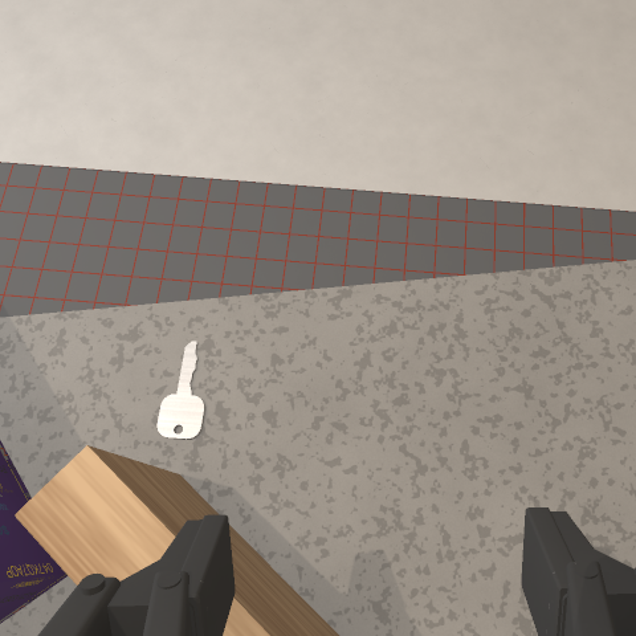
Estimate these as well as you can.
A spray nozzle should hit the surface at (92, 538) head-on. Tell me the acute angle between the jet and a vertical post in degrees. about 0 deg
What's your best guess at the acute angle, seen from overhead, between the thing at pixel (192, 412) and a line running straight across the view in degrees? about 84 deg
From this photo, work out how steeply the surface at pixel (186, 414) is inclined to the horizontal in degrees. about 0 deg
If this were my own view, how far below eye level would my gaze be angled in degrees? about 71 deg
